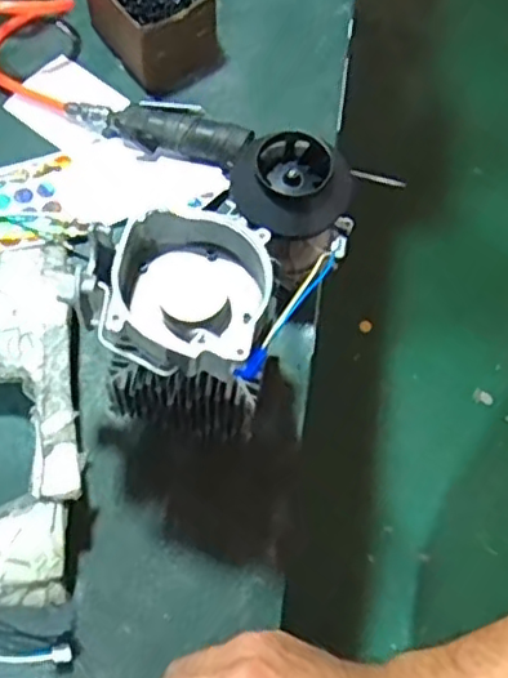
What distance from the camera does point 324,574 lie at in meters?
1.325

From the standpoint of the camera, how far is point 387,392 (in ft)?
4.743

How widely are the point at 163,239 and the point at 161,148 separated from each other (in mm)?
243

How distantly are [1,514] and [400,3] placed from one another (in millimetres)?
1688

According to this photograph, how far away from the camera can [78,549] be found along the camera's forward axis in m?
0.676

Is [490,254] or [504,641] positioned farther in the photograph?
[490,254]

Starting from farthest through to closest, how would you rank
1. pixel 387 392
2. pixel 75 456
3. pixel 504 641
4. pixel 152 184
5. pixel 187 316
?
pixel 387 392, pixel 152 184, pixel 75 456, pixel 187 316, pixel 504 641

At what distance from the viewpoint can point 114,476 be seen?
0.697 m

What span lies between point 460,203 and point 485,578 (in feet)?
2.368

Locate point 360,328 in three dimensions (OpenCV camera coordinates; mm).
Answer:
(197, -22, 1451)

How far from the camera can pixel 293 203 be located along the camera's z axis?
669mm

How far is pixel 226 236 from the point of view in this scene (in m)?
0.586

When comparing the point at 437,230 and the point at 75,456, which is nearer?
the point at 75,456

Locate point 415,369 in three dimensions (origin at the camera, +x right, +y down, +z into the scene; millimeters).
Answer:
(305, 55, 1480)

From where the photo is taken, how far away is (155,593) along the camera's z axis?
2.196 feet

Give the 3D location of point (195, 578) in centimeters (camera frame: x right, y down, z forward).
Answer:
(-5.1, 20.4, 67.4)

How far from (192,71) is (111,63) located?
0.096m

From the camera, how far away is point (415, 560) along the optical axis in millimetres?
1395

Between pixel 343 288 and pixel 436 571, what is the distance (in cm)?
53.0

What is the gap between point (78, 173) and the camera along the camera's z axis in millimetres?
801

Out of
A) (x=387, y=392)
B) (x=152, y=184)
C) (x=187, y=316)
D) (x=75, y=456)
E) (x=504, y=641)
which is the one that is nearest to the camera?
(x=504, y=641)

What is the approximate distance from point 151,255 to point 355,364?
884 millimetres

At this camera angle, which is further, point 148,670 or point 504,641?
point 148,670
